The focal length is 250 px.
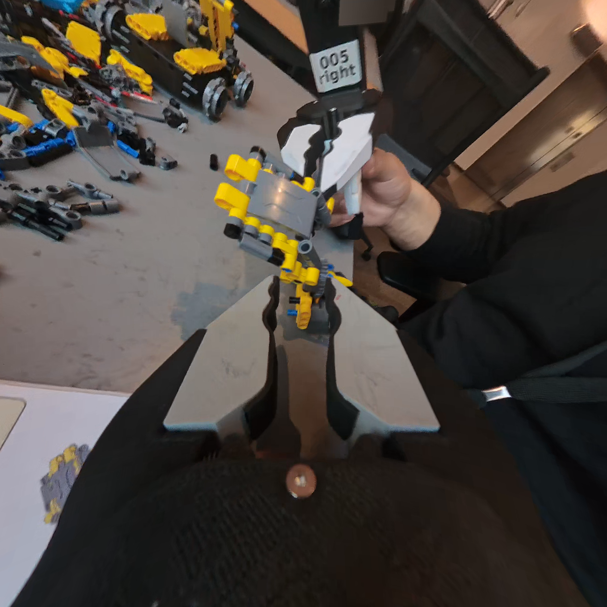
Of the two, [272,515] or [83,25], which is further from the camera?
[83,25]

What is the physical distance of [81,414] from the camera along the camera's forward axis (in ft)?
0.37

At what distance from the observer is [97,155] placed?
189 millimetres

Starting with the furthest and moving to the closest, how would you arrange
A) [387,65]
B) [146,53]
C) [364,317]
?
1. [387,65]
2. [146,53]
3. [364,317]

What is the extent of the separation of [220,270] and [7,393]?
125mm

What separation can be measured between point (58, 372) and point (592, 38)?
20.248ft

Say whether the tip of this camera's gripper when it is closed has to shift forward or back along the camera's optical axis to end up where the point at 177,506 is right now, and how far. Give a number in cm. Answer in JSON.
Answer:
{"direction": "back", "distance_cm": 10.6}

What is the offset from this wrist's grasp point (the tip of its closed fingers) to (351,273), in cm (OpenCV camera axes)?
(5.3, -1.9, 13.2)

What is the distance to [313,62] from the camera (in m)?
0.22

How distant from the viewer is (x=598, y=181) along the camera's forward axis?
0.773ft

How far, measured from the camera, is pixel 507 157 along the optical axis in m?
4.40

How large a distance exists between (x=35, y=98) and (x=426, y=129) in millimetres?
1143

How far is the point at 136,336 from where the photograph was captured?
143mm

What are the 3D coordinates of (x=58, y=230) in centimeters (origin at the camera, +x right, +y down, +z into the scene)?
(-14.5, -4.3, 15.1)

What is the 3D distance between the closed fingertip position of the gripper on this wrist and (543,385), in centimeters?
18.7

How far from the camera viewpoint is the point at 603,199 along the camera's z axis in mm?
217

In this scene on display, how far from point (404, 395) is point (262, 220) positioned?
9.7 centimetres

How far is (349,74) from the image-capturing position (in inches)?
8.75

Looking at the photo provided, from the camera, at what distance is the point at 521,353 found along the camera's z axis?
0.691 feet

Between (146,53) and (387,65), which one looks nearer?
(146,53)

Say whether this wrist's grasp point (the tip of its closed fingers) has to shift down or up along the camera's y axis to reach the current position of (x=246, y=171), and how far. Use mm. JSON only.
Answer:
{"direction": "up", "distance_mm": 47}

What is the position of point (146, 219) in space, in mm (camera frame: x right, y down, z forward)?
(-114, -61, 185)

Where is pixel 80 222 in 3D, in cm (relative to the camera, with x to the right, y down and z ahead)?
(-13.6, -5.0, 15.6)

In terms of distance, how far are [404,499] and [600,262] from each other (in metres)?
0.25

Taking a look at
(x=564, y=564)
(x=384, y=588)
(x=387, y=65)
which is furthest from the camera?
(x=387, y=65)

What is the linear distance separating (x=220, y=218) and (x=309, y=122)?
113 mm

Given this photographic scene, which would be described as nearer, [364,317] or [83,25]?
[364,317]
